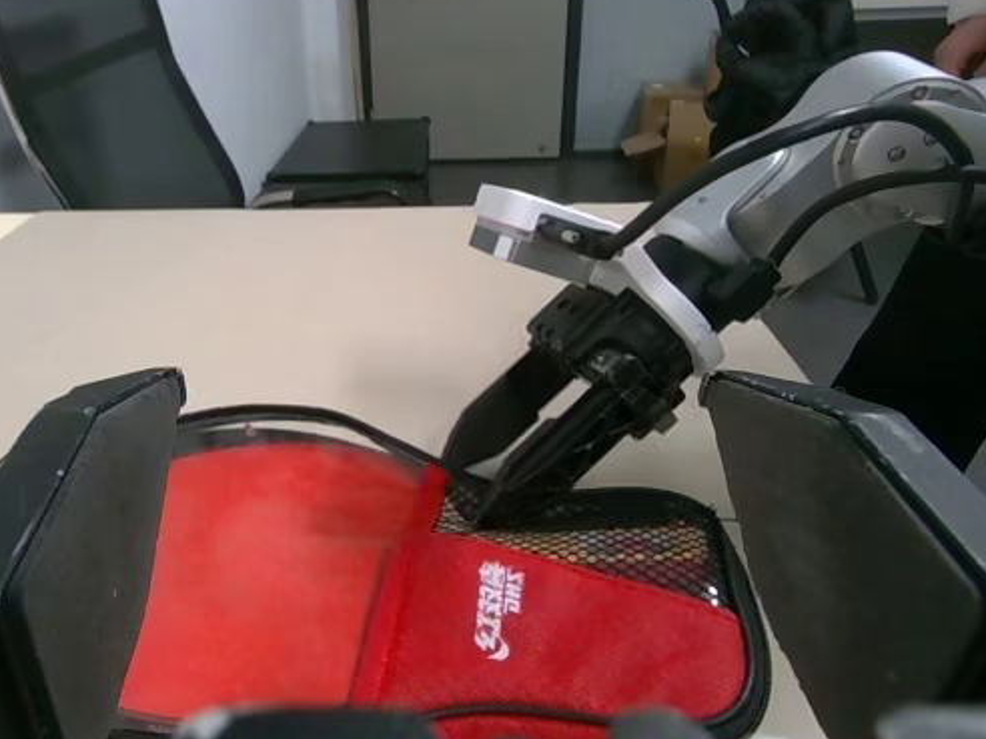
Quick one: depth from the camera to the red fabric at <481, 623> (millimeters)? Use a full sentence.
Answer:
The camera is separated from the red fabric at <481, 623> by 282 mm.
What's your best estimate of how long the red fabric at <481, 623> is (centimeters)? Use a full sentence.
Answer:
The length of the red fabric at <481, 623> is about 13 cm.
